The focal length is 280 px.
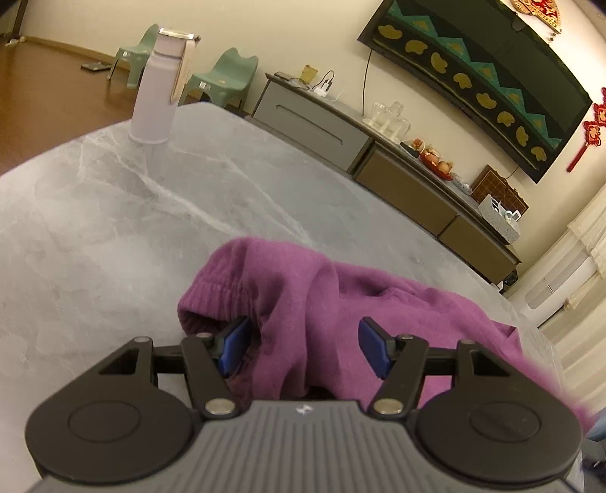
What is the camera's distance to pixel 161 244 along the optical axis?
26.3cm

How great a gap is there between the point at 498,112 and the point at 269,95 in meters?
1.40

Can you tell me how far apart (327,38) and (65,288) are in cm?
189.4

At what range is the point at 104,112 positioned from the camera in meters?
1.24

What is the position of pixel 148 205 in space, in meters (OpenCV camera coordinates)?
(-0.177, -0.048, 0.288)

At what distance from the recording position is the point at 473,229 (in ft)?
4.75

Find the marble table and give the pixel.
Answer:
(95, 235)

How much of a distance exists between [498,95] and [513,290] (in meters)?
1.41

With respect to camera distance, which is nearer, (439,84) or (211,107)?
(211,107)

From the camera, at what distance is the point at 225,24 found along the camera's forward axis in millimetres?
1498

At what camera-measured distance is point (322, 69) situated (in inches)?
61.95

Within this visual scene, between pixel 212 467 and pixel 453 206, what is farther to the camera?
pixel 453 206

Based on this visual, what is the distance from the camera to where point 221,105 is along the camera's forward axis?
4.967ft

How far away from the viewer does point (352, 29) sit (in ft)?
4.52

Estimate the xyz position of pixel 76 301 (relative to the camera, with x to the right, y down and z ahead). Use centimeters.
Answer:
(-18.8, 4.3, 17.6)

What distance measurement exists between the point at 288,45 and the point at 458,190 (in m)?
1.43

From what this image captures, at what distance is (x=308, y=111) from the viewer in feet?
4.66

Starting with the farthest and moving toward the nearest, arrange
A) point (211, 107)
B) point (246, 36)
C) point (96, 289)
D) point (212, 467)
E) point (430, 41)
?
1. point (246, 36)
2. point (430, 41)
3. point (211, 107)
4. point (96, 289)
5. point (212, 467)
